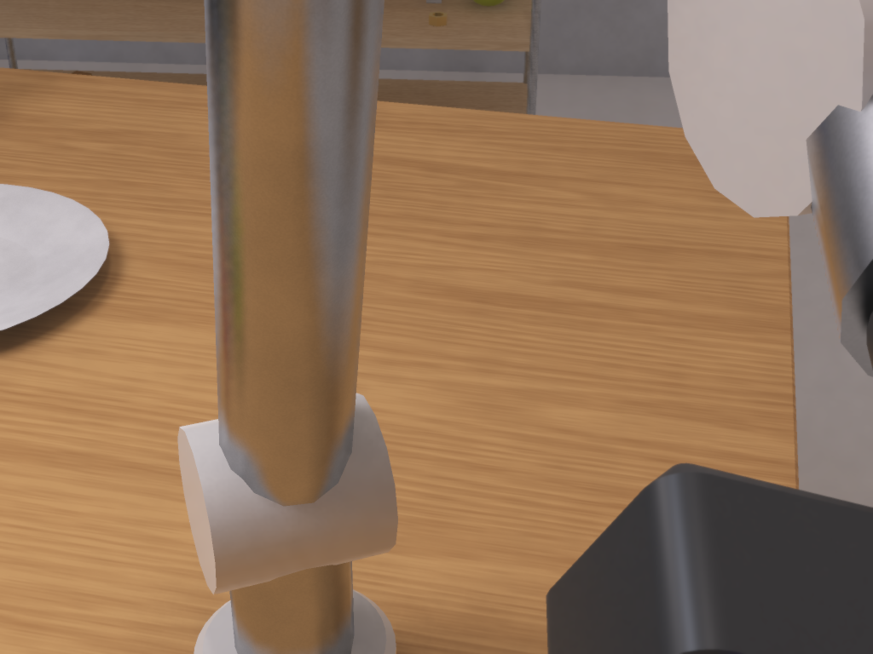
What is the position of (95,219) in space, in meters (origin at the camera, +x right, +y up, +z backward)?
(-0.237, 0.075, -0.911)

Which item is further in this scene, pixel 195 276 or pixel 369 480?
pixel 195 276

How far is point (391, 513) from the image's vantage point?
486 mm

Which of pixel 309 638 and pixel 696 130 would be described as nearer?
pixel 696 130

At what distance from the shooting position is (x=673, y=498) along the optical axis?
0.452 feet

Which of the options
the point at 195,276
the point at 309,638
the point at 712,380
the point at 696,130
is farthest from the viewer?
the point at 195,276

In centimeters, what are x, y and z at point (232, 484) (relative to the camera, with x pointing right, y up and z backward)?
(-7.3, -5.6, -46.7)

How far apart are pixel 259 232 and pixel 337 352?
0.194 feet

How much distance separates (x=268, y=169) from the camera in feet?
1.209

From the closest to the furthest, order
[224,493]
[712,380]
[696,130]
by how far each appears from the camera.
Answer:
[696,130] → [224,493] → [712,380]

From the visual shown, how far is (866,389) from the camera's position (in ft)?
6.778

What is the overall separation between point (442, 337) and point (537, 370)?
2.67 inches

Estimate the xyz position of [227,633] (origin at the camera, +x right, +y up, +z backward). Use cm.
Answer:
(-8.7, -12.8, -54.7)

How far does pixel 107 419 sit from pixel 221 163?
0.394 metres

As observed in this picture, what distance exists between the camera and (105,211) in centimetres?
96.6

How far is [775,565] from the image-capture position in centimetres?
13.5

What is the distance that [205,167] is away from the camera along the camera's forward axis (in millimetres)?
1035

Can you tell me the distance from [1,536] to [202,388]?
0.509 ft

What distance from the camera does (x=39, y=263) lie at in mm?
886

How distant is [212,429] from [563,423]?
30.0 cm

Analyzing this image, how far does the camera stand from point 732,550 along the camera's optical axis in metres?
0.134

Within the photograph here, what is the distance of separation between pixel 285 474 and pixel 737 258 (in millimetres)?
534
